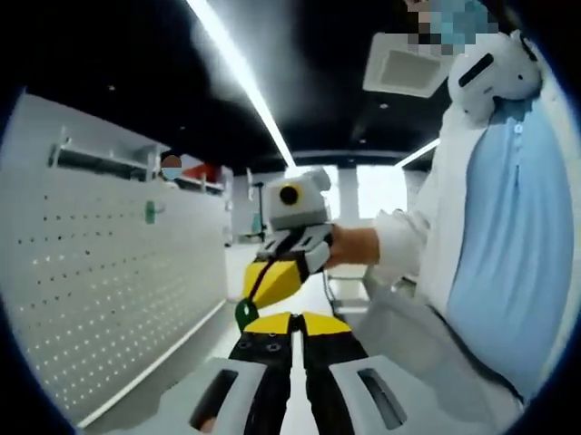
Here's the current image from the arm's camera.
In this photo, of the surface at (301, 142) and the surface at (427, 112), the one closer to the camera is the surface at (427, 112).
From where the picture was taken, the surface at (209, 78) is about 1.8 m away.
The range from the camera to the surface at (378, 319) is 0.3 m.
